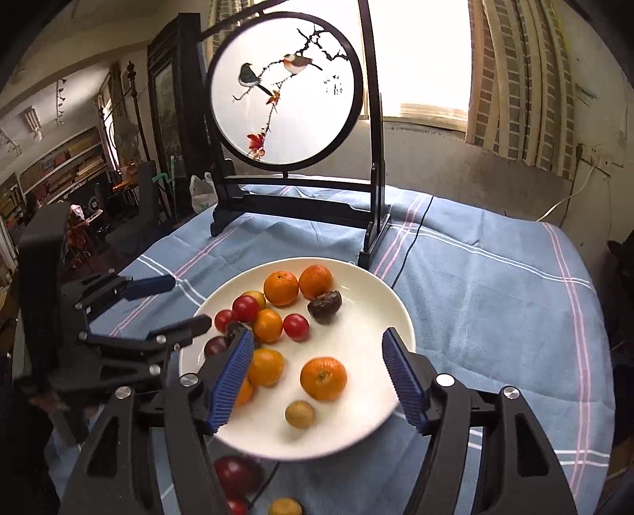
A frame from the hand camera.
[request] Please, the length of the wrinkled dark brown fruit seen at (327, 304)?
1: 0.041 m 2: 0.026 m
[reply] 1
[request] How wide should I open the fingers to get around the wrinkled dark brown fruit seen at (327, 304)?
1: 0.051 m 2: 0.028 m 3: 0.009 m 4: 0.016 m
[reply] 2
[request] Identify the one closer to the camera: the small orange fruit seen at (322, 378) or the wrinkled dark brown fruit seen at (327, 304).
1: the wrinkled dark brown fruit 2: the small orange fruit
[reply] 2
